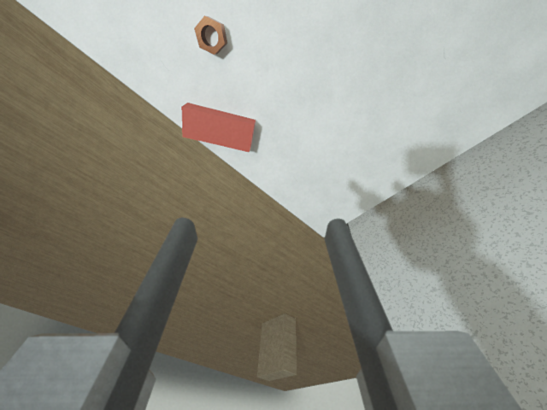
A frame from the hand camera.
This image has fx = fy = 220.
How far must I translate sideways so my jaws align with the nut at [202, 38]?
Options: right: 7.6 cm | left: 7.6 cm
left: 7.6 cm
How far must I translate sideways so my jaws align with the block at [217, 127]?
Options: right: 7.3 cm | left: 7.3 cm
left: 7.3 cm
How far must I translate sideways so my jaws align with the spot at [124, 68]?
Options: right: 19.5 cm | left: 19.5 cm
left: 19.5 cm
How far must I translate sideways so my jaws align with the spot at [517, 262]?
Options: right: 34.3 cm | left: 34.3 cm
right: 34.3 cm
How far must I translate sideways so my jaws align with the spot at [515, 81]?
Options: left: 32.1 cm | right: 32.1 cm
right: 32.1 cm
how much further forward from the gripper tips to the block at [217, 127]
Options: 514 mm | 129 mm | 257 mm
257 mm
